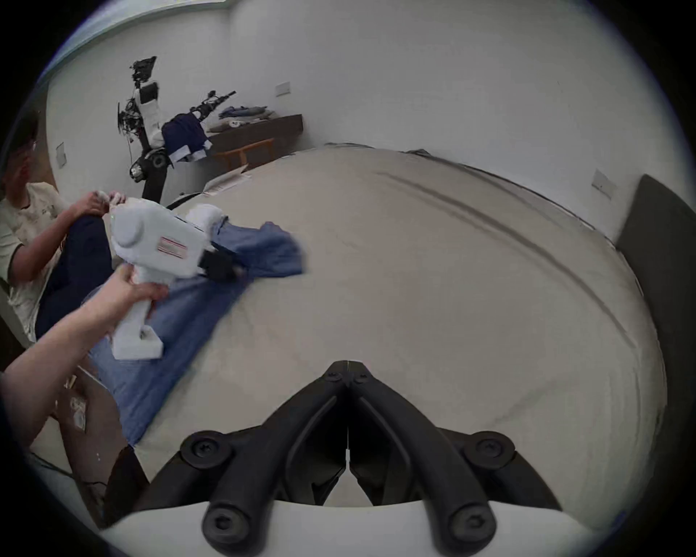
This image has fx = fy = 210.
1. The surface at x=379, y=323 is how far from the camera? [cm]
Maybe 26.3 centimeters.
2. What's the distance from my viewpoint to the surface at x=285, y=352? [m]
Depth: 0.237 meters.
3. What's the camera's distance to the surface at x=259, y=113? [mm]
Somewhere near 1158 millimeters.
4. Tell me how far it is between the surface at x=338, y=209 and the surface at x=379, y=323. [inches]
Approximately 13.1 inches.
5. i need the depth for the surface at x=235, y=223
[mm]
It's 479 millimeters away.
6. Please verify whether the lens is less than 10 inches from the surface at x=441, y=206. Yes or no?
no
